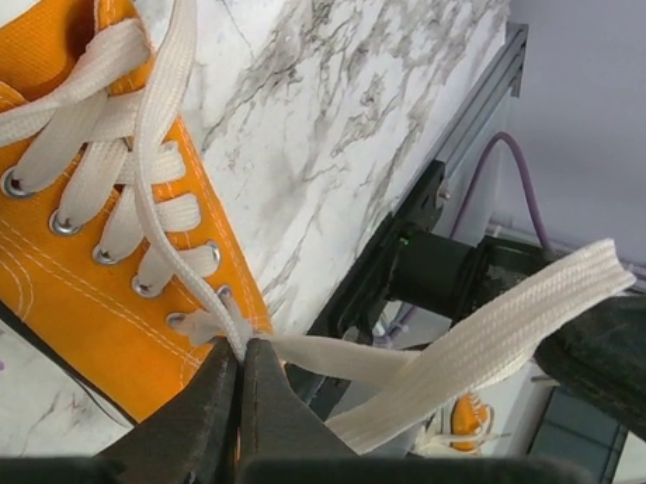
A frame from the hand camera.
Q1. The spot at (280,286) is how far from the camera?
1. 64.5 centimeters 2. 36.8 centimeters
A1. 2

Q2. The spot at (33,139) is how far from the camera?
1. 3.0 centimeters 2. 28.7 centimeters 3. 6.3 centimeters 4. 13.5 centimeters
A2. 4

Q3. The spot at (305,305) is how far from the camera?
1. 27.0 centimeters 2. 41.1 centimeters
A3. 2

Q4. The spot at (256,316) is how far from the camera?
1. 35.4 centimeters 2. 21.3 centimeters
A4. 2

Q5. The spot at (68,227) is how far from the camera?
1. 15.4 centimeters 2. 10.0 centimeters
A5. 1

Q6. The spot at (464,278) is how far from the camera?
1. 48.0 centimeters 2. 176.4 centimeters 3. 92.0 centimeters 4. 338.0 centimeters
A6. 1

